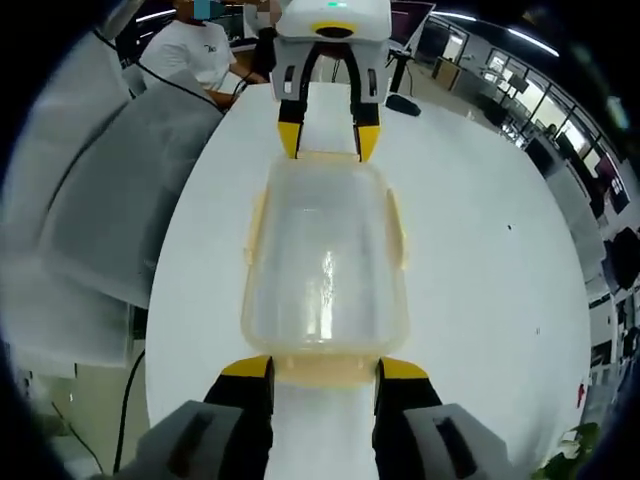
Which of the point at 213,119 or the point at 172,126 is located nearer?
the point at 172,126

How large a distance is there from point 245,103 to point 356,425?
0.63 metres

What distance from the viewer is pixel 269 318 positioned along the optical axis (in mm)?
203

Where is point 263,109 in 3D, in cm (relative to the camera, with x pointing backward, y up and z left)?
(-37.9, 32.4, 12.9)

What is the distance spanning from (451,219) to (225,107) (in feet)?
2.73

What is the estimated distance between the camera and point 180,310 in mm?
198

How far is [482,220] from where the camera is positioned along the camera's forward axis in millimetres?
289

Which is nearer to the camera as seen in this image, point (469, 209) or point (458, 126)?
point (469, 209)

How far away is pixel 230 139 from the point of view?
1.065 ft

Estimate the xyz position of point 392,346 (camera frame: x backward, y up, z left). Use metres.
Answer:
(-0.200, -0.098, -0.076)

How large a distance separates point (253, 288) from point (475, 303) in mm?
284

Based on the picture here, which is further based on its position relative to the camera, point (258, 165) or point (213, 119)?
point (213, 119)

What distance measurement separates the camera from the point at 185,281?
21.3 centimetres

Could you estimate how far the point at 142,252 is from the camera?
0.734 feet

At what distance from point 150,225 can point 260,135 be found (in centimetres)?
24.6

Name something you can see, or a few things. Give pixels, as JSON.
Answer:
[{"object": "seated person", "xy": [195, 55]}]

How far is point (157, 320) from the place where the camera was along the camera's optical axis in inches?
7.44

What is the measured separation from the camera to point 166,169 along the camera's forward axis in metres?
0.28
